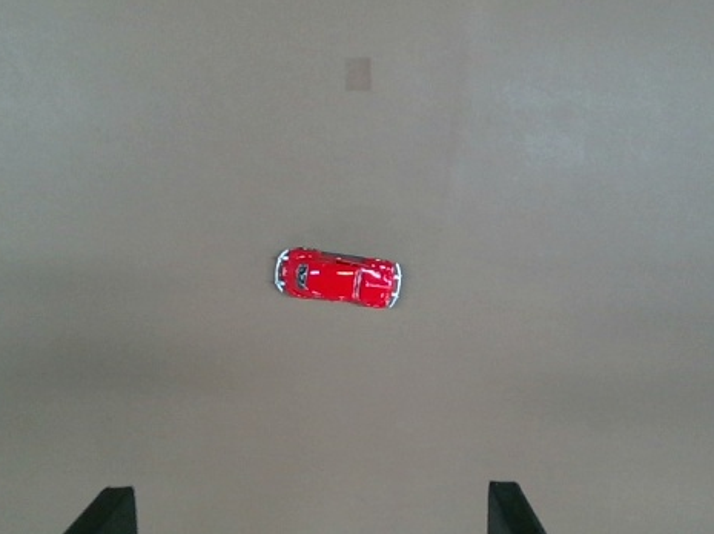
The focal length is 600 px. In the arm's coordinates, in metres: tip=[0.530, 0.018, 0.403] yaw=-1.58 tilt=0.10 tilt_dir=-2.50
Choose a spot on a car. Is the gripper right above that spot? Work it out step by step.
Car: at (306, 272)
Where the gripper would land: (316, 270)
Error right in the image ≈ -0.010 m
Error up in the image ≈ -0.002 m
Image right, in the arm's axes = (cos(yaw), sin(yaw)) = (cos(-1.58), sin(-1.58)) = (-0.009, -1.000)
Image up, in the arm's axes = (-sin(yaw), cos(yaw)) = (1.000, -0.009)
Move = error right × image right + error up × image up = -0.010 × (-0.009, -1.000) + (-0.002) × (1.000, -0.009) = (-0.002, 0.010) m
Goal = tip + move = (0.530, 0.018) + (-0.002, 0.010) = (0.528, 0.028) m
Distance to move = √((-0.002)² + 0.010²) = 0.010 m
Lined up (within 0.02 m)? 0.010 < 0.02, so yes
